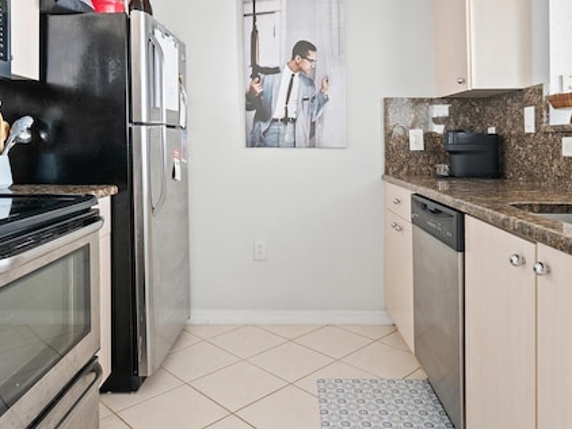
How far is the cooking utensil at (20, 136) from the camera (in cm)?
182.6
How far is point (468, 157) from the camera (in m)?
2.535
